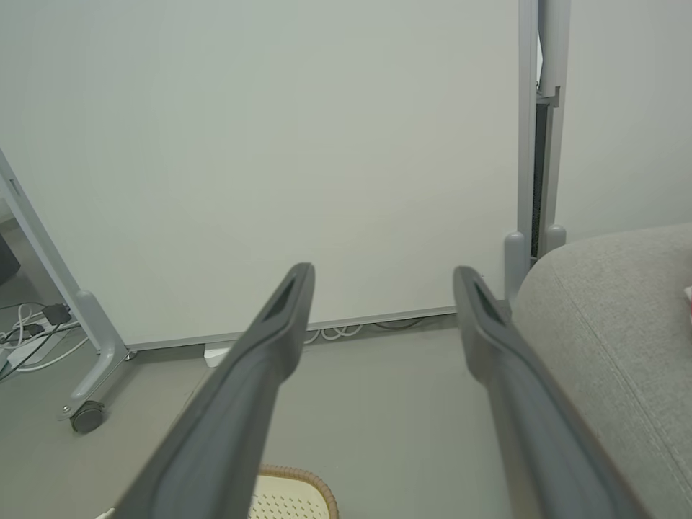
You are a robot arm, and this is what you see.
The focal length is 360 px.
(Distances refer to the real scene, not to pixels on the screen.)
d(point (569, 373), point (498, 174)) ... 16 inches
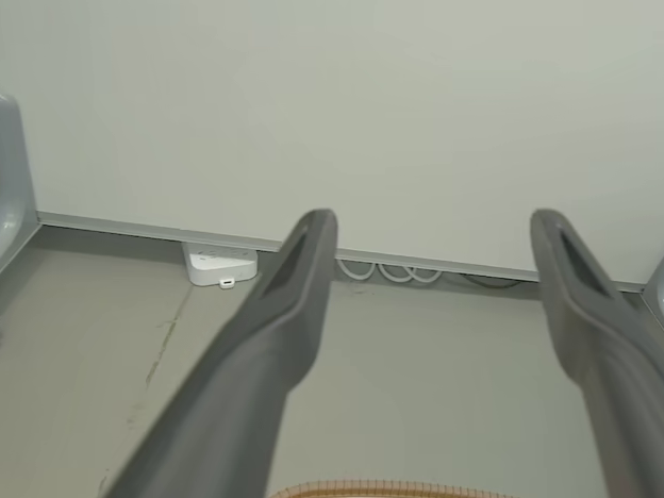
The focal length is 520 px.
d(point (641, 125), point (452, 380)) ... 17 inches
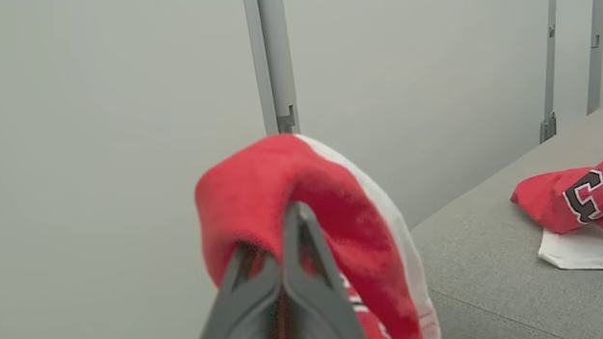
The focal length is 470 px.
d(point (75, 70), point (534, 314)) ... 21 inches
